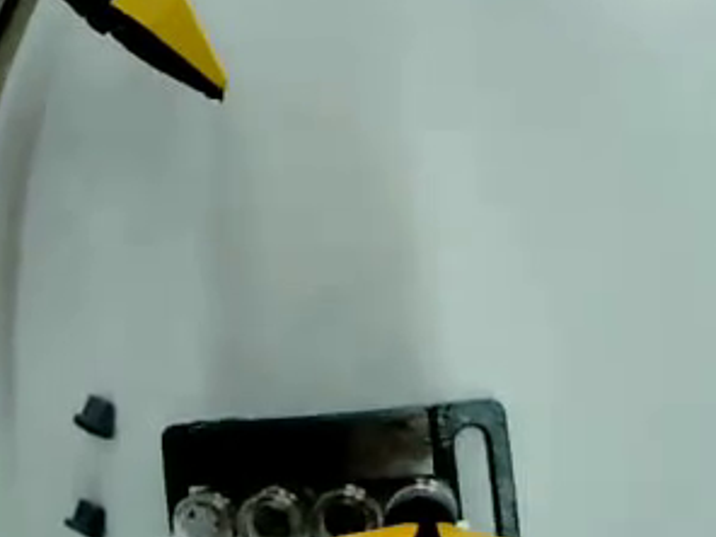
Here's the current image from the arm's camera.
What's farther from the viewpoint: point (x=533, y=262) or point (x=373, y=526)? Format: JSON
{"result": "point (x=533, y=262)"}
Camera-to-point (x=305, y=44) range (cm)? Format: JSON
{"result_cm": 25.1}
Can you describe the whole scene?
A pale, mostly empty surface fills the view, with a black tray at the bottom that has a slotted handle on its right and a row of round, clear-looking containers in it. Two small dark, tapered pieces lie to the left of the tray. Yellow-and-black gripper parts show at the upper left and at the bottom edge.
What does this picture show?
A robot's or hand-held gripper's yellow-and-black fingers are seen above a pale surface with a black tray holding clear round containers and two small dark caps beside it.
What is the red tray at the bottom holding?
The tray is black; it holds round, clear-looking containers.
